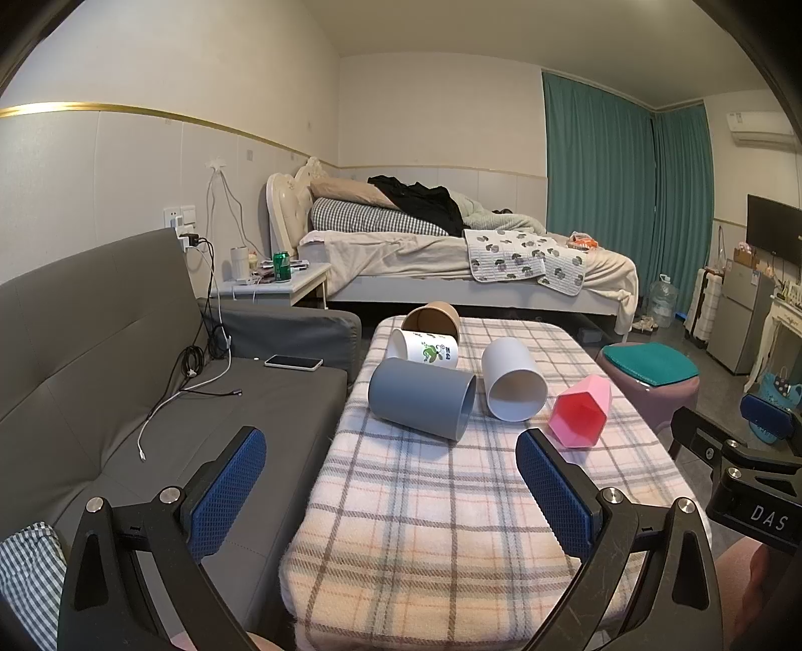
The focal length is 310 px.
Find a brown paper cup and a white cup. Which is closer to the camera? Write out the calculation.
Brown paper cup: pixel (435, 317), depth ≈ 44.9 cm
White cup: pixel (416, 346), depth ≈ 38.5 cm
Compare the depths: 38.5 < 44.9
Closer to the camera: white cup
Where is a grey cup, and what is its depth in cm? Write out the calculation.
Position in the image: (430, 398)
Edges: (411, 428), (430, 365)
Span in pixels = sqrt((430 - 411)^2 + (428 - 365)^2) = 66 px
Physical span ≈ 6.6 cm
Depth = focal length * physical span / span in pixels = 310 * 6.6 / 66 = 31.0 cm
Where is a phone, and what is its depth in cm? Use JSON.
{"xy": [279, 360], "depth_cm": 87.6}
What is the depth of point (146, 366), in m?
0.609
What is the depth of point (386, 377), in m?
0.313
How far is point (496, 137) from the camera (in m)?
2.390
